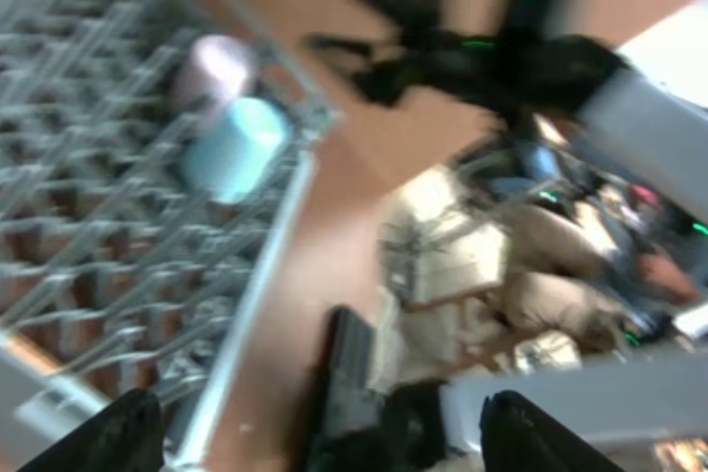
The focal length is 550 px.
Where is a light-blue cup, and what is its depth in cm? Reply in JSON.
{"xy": [228, 158], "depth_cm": 49.2}
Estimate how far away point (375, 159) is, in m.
0.942
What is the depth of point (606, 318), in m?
1.743
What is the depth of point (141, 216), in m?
0.483
